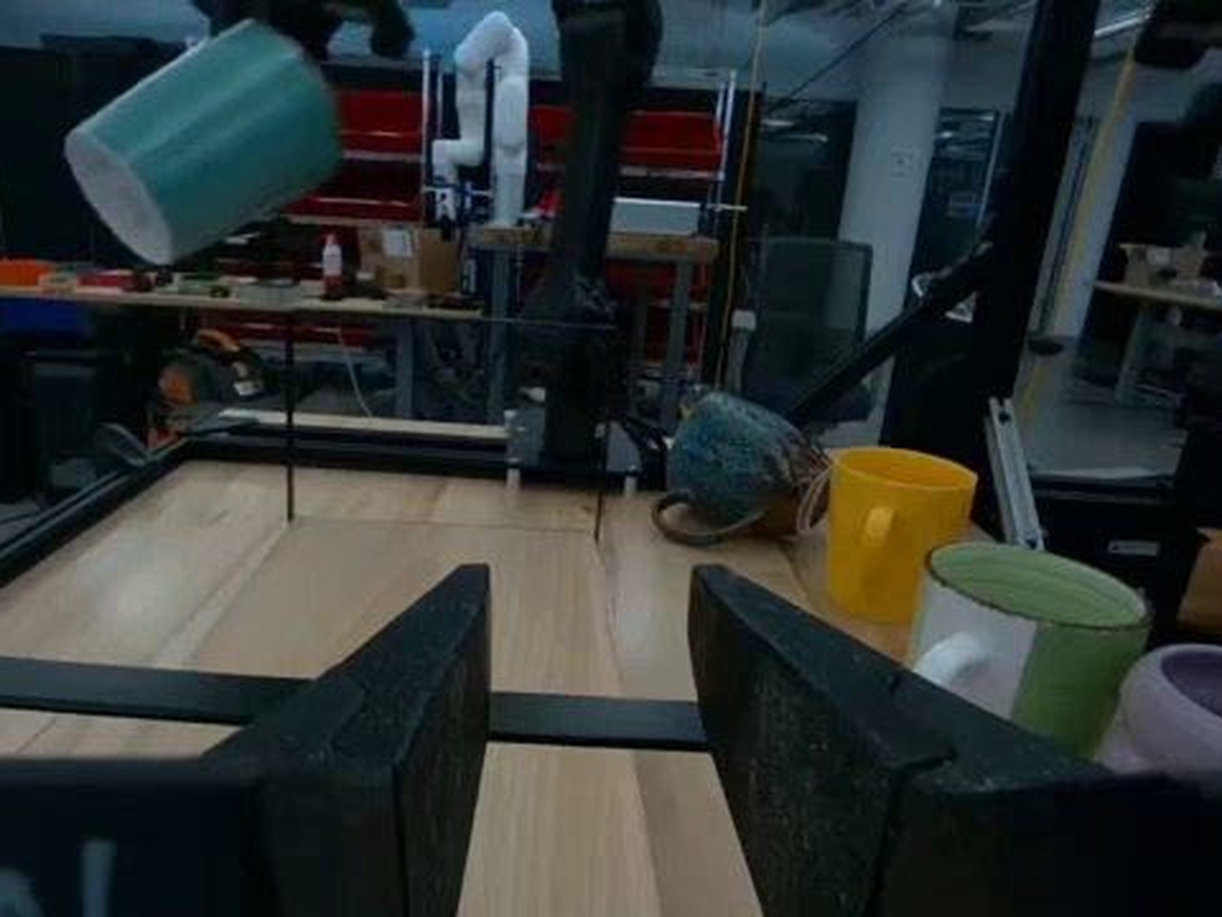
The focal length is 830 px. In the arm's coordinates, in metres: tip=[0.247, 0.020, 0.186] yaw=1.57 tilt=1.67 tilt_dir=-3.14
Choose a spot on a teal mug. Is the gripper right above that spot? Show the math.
Teal mug: at (207, 141)
Spot straight below the gripper: below the image
Error right in the image ≈ -0.188 m
Error up in the image ≈ 0.361 m
Image right, in the arm's axes = (cos(yaw), sin(yaw)) = (cos(1.57), sin(1.57)) = (0.001, 1.000)
Image up, in the arm's axes = (-sin(yaw), cos(yaw)) = (-1.000, 0.001)
Move = error right × image right + error up × image up = -0.188 × (0.001, 1.000) + 0.361 × (-1.000, 0.001) = (-0.361, -0.188) m
Goal = tip + move = (0.247, 0.020) + (-0.361, -0.188) = (-0.114, -0.168) m
Length of the move = √((-0.361)² + (-0.188)²) = 0.407 m
Lined up (within 0.02 m)? 0.407 ≥ 0.02, so no
